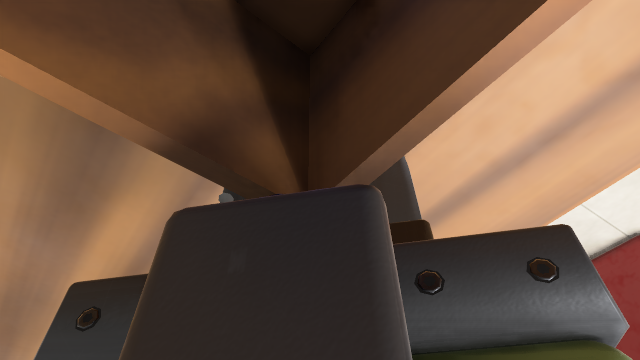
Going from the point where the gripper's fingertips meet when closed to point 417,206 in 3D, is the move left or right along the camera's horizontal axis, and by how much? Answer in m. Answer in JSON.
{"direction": "right", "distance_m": 0.022}

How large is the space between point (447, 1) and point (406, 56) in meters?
0.013

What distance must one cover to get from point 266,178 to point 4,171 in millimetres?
165

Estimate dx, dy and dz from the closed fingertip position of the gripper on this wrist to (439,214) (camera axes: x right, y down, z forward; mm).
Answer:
(60, 45, 55)

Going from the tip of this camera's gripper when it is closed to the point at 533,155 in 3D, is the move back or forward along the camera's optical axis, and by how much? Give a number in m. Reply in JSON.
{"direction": "forward", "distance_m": 0.029}

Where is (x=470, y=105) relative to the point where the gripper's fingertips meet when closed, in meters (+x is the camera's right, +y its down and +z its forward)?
(0.060, -0.002, 0.010)

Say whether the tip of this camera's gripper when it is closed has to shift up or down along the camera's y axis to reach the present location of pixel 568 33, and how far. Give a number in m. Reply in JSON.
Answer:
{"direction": "up", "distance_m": 0.024}

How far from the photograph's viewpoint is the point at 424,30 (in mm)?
85

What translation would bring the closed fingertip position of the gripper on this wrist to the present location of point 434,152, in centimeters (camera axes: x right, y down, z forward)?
(5.0, 1.5, 2.7)

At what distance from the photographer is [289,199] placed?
0.186ft

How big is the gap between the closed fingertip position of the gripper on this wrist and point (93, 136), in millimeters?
98

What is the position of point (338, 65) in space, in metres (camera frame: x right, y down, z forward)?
(0.005, -0.032, 0.116)

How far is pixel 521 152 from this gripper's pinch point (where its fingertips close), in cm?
9.4

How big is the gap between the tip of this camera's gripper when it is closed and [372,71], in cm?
6.1

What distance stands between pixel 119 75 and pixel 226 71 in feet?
0.097

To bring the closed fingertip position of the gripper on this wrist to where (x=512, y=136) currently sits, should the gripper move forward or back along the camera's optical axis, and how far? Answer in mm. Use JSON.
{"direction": "forward", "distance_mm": 21}

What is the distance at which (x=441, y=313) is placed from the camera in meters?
0.064

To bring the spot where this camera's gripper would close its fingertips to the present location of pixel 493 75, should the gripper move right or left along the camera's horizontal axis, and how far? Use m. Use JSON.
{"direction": "right", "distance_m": 0.028}

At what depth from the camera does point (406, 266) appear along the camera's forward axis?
7.1cm

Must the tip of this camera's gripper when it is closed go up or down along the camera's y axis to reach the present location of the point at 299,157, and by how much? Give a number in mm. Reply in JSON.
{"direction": "down", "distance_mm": 22}
